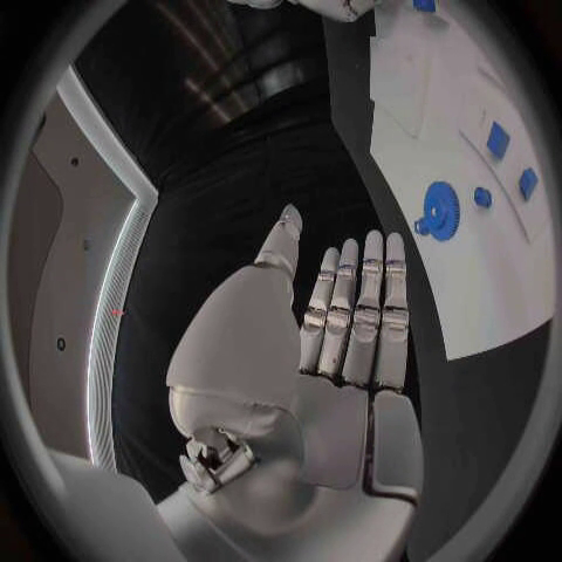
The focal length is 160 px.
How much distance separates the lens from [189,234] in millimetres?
985

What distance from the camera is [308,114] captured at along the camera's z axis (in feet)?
2.96

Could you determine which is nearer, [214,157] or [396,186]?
[396,186]

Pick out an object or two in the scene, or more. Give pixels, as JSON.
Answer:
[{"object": "gear", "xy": [440, 213]}]

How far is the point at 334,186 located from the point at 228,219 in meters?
0.61

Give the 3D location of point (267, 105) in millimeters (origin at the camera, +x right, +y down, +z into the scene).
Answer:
(-112, -1038, 891)

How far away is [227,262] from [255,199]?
336 mm

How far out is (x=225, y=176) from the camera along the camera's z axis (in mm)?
1042

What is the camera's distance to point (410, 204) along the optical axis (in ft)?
0.66

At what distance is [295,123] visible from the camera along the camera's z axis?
953 millimetres

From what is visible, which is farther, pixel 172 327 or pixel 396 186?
pixel 172 327

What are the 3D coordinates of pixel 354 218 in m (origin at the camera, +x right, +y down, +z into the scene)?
(0.319, -0.229, 0.649)

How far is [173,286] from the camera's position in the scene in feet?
2.95

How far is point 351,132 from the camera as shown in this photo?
36.3 centimetres

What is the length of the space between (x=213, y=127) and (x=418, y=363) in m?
1.62

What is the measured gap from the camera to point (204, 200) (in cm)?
103.9

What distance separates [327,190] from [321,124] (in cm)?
57.4

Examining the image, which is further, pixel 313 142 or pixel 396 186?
pixel 313 142
